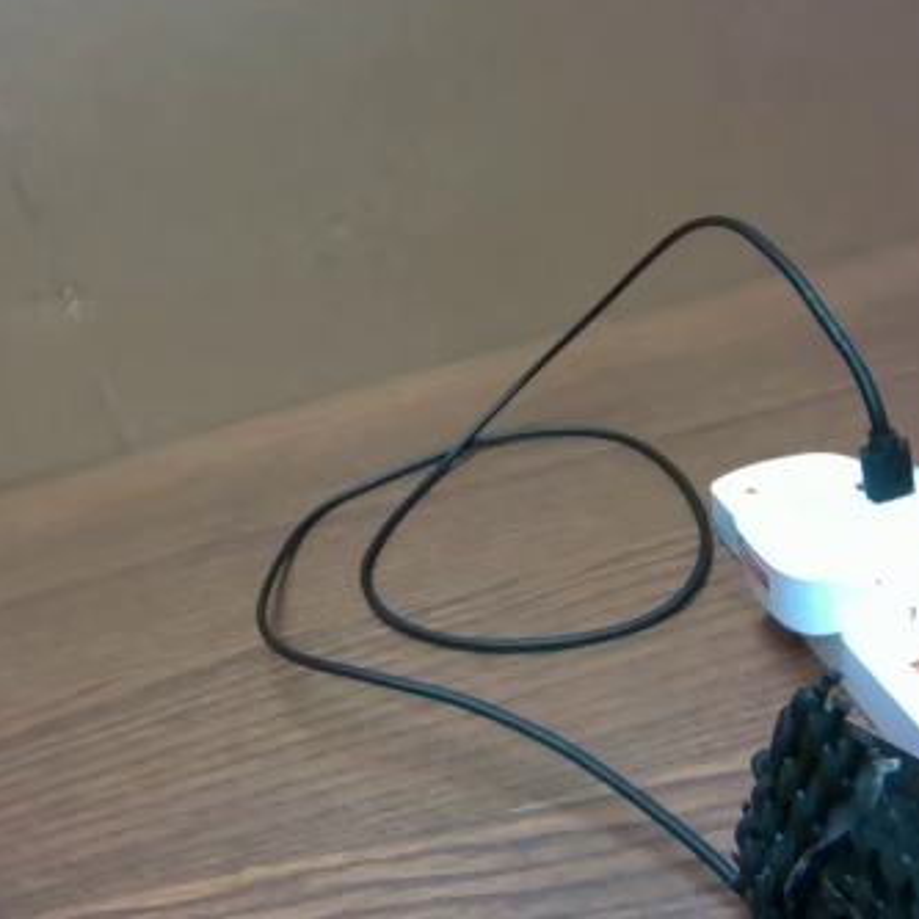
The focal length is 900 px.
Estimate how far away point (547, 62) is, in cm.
55.6
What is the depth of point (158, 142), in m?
0.57
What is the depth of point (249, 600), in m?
0.45
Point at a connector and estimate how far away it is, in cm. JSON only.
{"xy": [884, 459], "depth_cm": 29.3}
